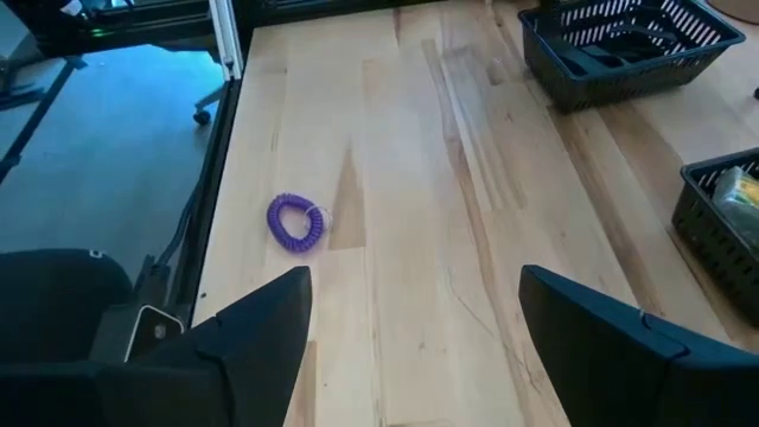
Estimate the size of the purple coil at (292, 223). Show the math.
Actual span: about 4.2 cm
Opposite edges: (276, 240), (313, 203)
Apparent span = sqrt((313 - 276)^2 + (240 - 203)^2) = 52 px
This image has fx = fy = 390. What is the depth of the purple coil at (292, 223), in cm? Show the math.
Depth = focal length * actual span / apparent span = 390 * 4.2 / 52 = 31.5 cm
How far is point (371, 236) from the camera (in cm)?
31.0
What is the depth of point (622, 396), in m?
0.07
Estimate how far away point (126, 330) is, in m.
0.23
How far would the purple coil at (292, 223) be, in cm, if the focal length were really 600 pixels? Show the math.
Depth = focal length * actual span / apparent span = 600 * 4.2 / 52 = 48.5 cm
